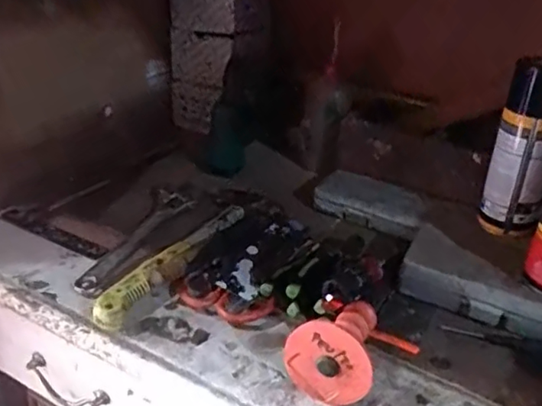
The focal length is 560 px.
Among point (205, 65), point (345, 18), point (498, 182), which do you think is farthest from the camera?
point (205, 65)

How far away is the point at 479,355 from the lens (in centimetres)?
55.1

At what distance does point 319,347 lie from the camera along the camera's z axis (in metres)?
0.477

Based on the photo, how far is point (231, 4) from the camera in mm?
837

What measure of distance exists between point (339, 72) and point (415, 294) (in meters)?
0.368

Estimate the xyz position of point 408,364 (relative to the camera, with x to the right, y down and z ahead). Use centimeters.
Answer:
(13.3, 15.6, 54.2)

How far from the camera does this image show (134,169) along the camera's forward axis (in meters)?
0.861

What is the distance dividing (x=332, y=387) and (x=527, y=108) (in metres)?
0.379

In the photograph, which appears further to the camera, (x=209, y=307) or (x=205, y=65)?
(x=205, y=65)

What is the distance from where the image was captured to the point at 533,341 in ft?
1.790

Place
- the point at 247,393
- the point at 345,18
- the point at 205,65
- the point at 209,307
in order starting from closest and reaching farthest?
the point at 247,393 → the point at 209,307 → the point at 345,18 → the point at 205,65

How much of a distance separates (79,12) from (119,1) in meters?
0.105

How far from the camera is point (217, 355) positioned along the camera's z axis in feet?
1.743

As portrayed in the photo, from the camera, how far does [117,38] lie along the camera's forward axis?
83.8 cm

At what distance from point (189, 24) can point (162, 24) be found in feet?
0.148

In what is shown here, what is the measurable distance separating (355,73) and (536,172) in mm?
302

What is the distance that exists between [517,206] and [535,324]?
0.498ft

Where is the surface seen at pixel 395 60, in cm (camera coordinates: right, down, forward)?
(18.3, -20.9, 82.2)

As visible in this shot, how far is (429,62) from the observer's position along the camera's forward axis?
32.45 inches

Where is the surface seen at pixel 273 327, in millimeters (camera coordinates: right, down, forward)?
(2, 125, 564)

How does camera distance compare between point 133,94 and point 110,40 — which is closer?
point 110,40

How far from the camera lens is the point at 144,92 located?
95.5 cm

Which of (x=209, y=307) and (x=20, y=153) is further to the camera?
(x=20, y=153)
